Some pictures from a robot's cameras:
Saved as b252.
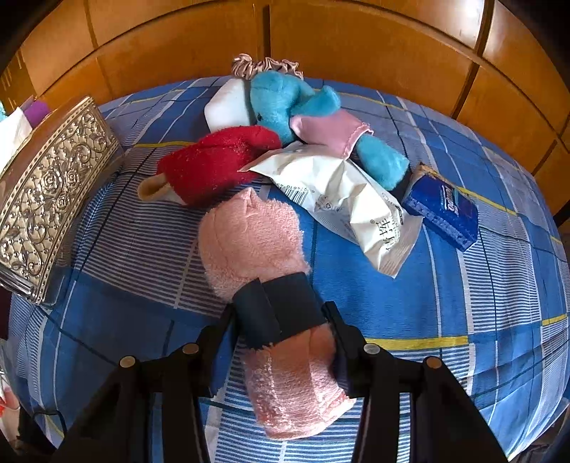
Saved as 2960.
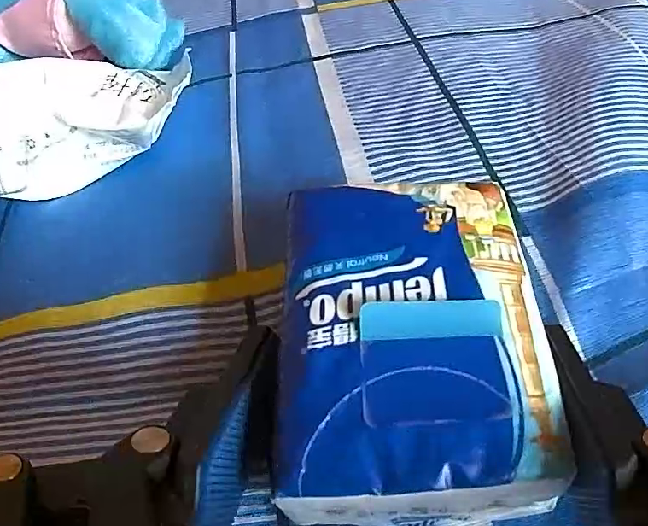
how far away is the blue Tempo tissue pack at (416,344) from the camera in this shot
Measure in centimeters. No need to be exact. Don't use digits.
Nine centimetres
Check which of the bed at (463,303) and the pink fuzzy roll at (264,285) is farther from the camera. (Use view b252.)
The bed
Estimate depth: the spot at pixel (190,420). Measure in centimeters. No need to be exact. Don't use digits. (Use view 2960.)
Nine centimetres
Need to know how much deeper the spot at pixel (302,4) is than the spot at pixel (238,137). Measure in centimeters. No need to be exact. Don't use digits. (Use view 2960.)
Six centimetres
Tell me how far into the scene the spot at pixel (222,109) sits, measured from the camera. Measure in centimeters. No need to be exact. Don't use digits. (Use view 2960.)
Twenty centimetres
